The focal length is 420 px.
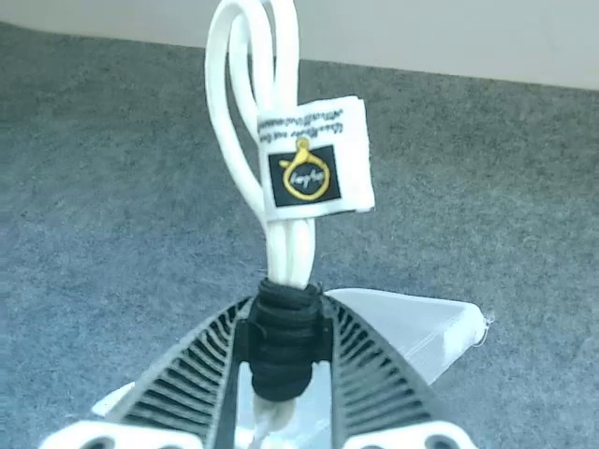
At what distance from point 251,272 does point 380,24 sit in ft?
0.860

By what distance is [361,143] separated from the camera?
97mm

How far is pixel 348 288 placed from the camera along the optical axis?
0.353 meters

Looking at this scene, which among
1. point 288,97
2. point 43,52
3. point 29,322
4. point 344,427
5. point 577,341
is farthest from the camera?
point 43,52

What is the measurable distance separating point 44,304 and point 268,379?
363 mm

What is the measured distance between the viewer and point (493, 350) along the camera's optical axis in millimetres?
319

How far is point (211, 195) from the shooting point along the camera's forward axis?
41.2 cm

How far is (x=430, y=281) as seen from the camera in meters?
0.346

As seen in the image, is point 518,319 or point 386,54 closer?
point 518,319

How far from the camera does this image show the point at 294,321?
113 mm

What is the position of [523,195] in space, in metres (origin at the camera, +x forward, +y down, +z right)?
(0.363, -0.025, 0.182)

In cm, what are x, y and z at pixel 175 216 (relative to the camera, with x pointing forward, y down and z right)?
(40.8, -0.8, -13.1)

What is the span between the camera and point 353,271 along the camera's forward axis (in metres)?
0.359

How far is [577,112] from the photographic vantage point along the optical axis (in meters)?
0.386

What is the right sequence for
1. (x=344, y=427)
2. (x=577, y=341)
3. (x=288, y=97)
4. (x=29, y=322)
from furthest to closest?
(x=29, y=322) → (x=577, y=341) → (x=288, y=97) → (x=344, y=427)

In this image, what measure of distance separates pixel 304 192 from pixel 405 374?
0.047 meters

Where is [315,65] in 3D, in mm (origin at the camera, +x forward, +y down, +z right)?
(453, -171, 6)

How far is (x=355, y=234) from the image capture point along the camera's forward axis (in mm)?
372

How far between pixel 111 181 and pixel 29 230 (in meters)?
0.094

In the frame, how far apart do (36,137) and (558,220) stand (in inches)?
21.12

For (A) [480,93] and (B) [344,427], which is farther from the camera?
(A) [480,93]

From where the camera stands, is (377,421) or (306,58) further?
(306,58)

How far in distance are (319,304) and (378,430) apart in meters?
0.043
